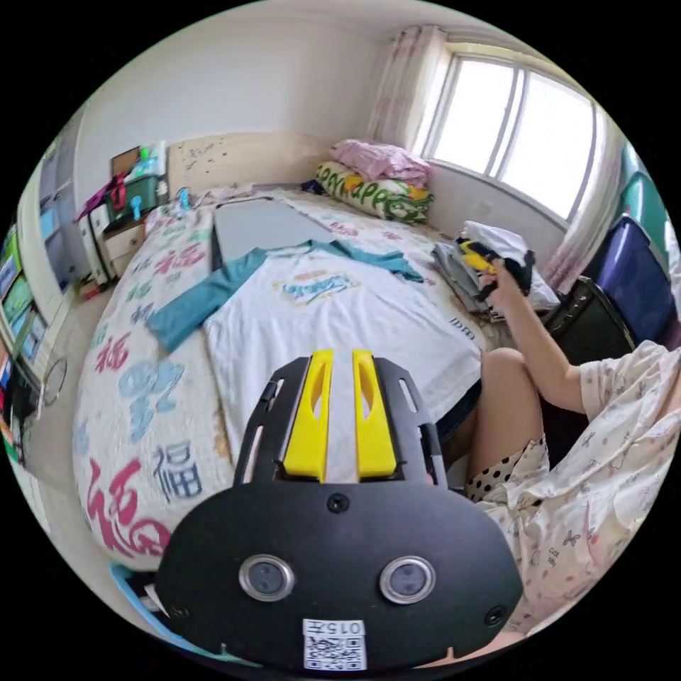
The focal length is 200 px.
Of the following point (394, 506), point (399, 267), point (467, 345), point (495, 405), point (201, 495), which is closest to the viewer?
point (394, 506)

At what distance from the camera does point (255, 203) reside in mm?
1277

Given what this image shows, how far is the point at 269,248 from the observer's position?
735 millimetres

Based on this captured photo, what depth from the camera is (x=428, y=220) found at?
1.686 meters

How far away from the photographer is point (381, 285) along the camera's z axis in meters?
0.668

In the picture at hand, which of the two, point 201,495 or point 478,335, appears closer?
point 201,495

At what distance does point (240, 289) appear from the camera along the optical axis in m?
0.544

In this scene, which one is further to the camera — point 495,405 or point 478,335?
point 478,335

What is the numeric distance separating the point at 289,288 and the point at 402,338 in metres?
0.359

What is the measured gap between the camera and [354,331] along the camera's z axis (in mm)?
498

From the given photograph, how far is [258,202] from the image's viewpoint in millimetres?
1322

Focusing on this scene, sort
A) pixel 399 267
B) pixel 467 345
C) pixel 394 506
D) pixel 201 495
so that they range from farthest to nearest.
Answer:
pixel 399 267
pixel 467 345
pixel 201 495
pixel 394 506

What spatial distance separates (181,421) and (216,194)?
7.039 feet

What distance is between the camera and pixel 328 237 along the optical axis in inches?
34.33

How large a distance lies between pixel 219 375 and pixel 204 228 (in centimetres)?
109.6

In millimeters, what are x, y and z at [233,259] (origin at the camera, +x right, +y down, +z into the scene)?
(-415, -335, 645)

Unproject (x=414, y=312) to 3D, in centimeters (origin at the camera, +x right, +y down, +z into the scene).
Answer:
(22.1, -11.5, 60.0)

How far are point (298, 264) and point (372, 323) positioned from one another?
0.364 meters

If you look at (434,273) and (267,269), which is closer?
(267,269)

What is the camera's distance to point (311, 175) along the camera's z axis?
6.329 feet

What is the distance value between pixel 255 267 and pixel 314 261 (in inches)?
8.58

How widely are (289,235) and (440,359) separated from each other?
84.2 centimetres

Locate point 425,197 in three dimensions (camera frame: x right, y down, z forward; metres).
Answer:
(0.769, -1.432, 1.484)
